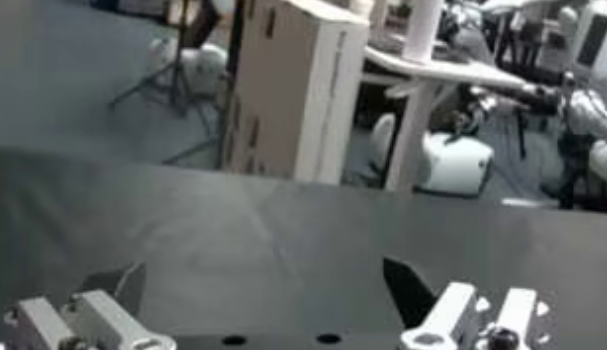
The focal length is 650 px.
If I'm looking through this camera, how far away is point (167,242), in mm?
About 493 mm.

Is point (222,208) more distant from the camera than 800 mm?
Nope

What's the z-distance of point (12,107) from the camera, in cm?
It's roughly 303.1 cm from the lens.

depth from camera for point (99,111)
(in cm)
Roughly 322.9 cm from the viewpoint.

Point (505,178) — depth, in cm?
Estimated at 342.5 cm.

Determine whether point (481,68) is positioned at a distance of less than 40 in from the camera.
Nope

